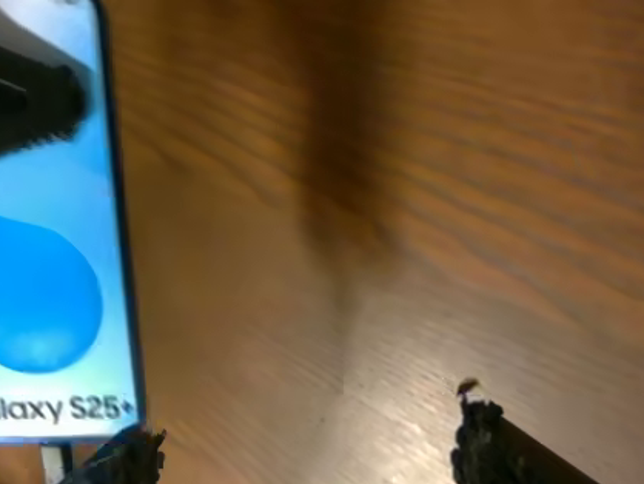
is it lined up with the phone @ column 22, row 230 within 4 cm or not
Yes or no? no
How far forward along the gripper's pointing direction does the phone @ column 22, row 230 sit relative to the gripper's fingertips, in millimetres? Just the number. 87
